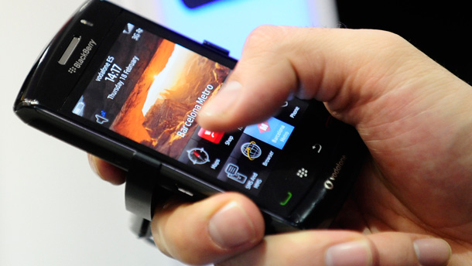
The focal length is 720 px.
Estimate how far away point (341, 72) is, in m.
0.24
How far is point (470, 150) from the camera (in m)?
0.24
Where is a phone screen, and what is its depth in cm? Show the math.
Location: (172, 107)
Edge pixels: (100, 65), (276, 162)
Span in the image = √((276 - 100)² + (162 - 65)²) = 201 px
True span ≈ 6.9 cm
Depth = focal length × true span / span in the image = 720 × 6.9 / 201 = 24.7 cm
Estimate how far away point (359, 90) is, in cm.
24.1
